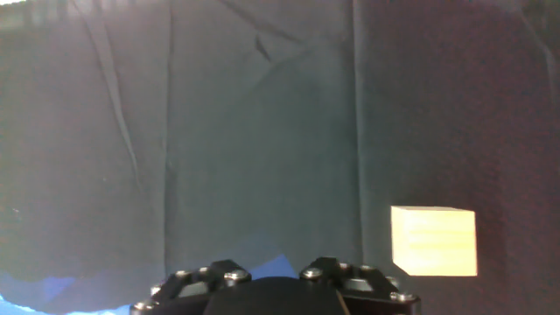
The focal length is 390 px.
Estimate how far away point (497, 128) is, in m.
0.428
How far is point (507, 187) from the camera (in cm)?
42.3
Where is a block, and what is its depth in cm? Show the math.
Location: (432, 230)
Opposite edges: (392, 241), (475, 241)
Size in the image = 475 - 392 = 83 px
Physical size ≈ 7.8 cm
Depth = focal length · physical size / size in the image = 390 · 7.8 / 83 = 36.7 cm
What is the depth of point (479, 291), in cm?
41.5
